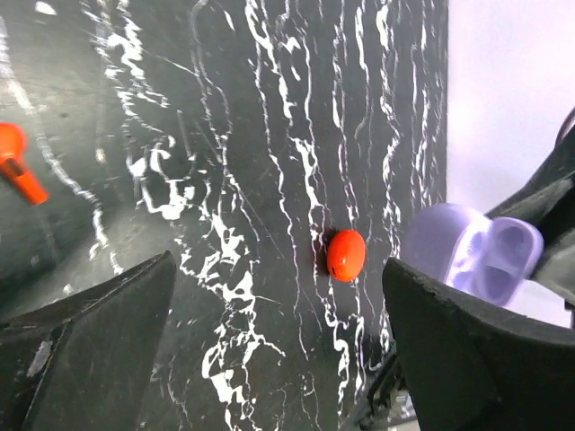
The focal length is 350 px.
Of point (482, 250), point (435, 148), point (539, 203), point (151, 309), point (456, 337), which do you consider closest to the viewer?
point (456, 337)

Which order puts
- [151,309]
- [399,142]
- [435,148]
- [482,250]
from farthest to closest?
[435,148] > [399,142] > [482,250] > [151,309]

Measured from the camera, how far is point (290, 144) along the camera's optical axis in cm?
27.0

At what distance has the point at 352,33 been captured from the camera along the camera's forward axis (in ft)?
1.054

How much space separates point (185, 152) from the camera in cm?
20.0

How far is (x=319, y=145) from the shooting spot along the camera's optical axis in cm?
30.0

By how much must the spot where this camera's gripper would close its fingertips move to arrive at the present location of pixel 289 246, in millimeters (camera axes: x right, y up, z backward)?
(9, -4, -136)

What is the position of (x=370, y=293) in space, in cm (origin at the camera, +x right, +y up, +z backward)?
(10.6, -8.9, -41.9)

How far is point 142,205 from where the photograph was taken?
183 millimetres

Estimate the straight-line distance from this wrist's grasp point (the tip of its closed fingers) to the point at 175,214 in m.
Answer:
0.079

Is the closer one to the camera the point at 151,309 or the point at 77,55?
the point at 151,309

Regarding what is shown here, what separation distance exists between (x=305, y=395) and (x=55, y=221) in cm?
27.4

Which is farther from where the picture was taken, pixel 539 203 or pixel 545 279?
pixel 539 203

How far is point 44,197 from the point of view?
0.143 m

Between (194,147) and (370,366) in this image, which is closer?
(194,147)

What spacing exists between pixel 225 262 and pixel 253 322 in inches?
2.32

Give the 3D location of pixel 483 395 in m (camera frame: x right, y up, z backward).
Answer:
(0.043, -0.038, -0.074)

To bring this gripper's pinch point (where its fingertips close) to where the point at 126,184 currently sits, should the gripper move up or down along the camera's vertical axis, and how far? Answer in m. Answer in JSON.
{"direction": "up", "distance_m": 0.036}

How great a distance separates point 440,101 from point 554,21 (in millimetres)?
174

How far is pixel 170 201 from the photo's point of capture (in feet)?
0.641

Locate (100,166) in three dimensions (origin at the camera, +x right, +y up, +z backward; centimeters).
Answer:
(-8.5, 2.4, -16.4)

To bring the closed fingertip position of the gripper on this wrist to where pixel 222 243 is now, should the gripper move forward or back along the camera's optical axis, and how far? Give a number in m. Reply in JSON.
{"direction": "forward", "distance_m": 0.079}

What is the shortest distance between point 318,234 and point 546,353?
0.260m

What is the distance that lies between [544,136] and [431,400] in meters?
0.600

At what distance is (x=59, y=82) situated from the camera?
147 mm

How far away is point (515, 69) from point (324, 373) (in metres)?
0.527

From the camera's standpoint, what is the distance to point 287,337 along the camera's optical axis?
0.973ft
